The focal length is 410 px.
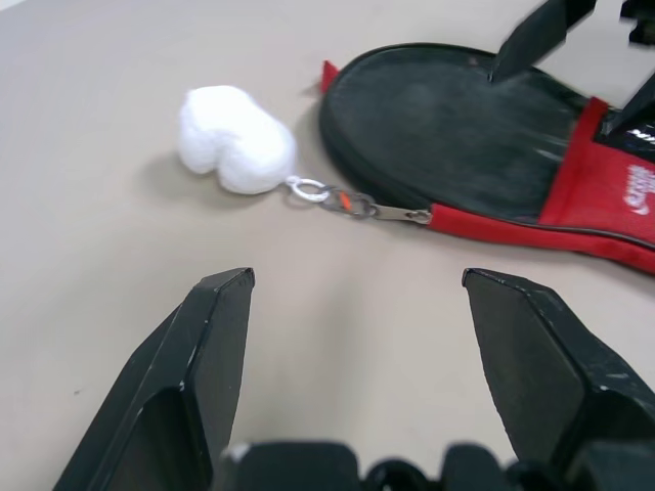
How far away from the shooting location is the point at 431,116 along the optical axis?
0.252 metres

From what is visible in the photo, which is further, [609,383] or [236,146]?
[236,146]

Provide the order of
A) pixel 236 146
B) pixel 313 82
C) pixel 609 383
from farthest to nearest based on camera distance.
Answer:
pixel 313 82 > pixel 236 146 > pixel 609 383

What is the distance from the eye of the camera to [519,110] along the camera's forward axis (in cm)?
26.2

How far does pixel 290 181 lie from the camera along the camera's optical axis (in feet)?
0.711

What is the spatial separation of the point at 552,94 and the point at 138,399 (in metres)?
0.306

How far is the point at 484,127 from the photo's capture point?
0.250 m

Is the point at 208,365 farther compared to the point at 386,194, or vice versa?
the point at 386,194

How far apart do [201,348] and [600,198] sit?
22.3 centimetres

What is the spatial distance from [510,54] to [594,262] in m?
0.121

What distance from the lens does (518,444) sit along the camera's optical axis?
75 millimetres

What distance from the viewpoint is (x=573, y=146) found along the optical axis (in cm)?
23.4

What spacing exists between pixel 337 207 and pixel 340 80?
100mm

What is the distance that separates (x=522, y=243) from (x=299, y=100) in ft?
0.554

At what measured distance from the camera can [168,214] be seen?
20.4 centimetres

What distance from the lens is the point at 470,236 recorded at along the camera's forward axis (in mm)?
208

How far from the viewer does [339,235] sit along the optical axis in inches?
8.11

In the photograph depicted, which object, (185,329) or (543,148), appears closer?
(185,329)

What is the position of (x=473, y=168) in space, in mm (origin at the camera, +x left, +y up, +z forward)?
(-80, 44, 225)

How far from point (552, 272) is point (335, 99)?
0.160m

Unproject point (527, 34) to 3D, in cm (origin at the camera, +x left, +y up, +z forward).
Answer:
(-10.5, 11.3, 21.2)

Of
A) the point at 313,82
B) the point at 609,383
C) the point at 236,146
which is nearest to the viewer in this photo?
the point at 609,383

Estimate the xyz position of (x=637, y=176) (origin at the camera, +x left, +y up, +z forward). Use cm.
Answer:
(-17.0, 3.8, 22.1)
